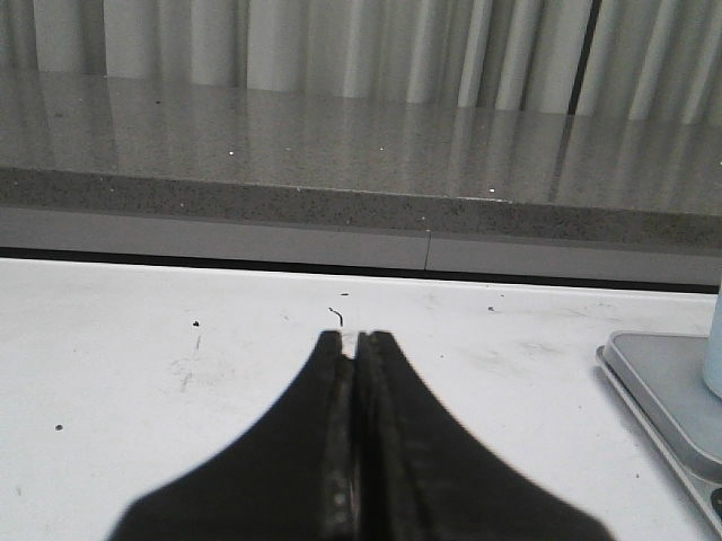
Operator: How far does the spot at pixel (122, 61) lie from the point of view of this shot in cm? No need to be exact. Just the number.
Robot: 106
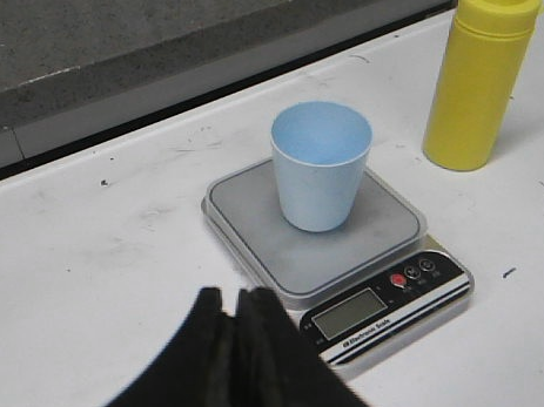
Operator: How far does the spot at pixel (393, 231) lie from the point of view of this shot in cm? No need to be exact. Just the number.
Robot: 47
